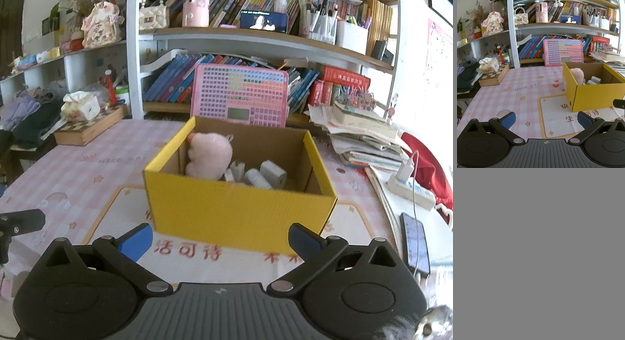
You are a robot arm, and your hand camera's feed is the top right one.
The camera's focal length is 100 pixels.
- the chequered wooden case near <495, 77> observed depth: 52.7 cm
- measured distance the tissue pack near <488, 65> to the point at <495, 31>: 26.4 cm
- range the chequered wooden case near <495, 77> to the point at <520, 63>: 28.0 cm
